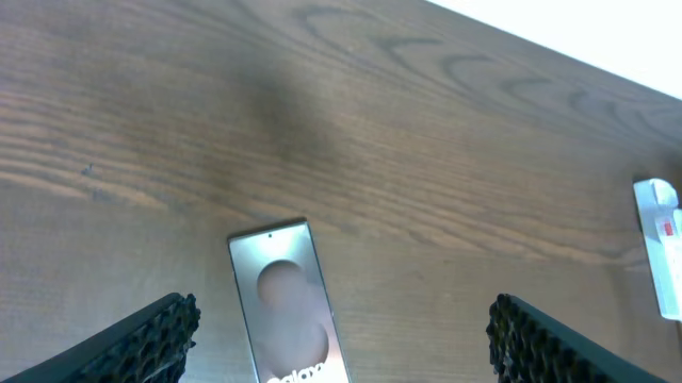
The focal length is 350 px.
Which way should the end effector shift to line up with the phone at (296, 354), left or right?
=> left
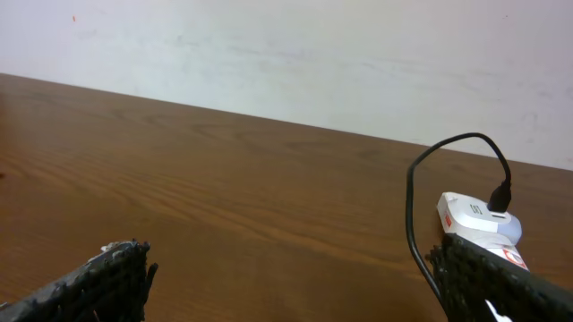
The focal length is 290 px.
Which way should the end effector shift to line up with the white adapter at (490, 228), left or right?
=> right
